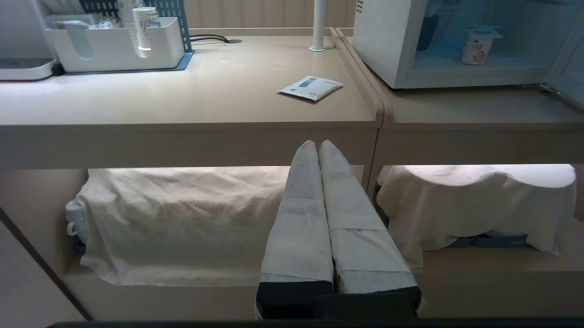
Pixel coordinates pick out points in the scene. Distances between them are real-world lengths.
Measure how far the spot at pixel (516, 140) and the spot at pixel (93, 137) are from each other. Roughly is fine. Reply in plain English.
The estimated distance from the spot at pixel (93, 137) to the spot at pixel (516, 140) is 80 cm.

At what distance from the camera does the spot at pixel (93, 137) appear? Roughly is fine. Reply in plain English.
The range from the camera to the spot at pixel (93, 137) is 55 cm.

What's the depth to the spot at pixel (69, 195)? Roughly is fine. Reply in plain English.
The photo places the spot at pixel (69, 195) at a depth of 85 cm.

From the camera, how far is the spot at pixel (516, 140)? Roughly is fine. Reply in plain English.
From the viewpoint of this photo, the spot at pixel (516, 140) is 57 cm away.

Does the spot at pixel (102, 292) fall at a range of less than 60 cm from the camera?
no

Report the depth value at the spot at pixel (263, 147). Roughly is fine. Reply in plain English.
Relative to the camera, the spot at pixel (263, 147) sits at a depth of 57 cm.

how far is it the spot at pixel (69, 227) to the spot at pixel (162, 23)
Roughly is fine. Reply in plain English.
As the crow flies, the spot at pixel (69, 227) to the spot at pixel (162, 23) is 61 cm.

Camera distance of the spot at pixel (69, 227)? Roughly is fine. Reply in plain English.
The spot at pixel (69, 227) lies at roughly 82 cm from the camera.

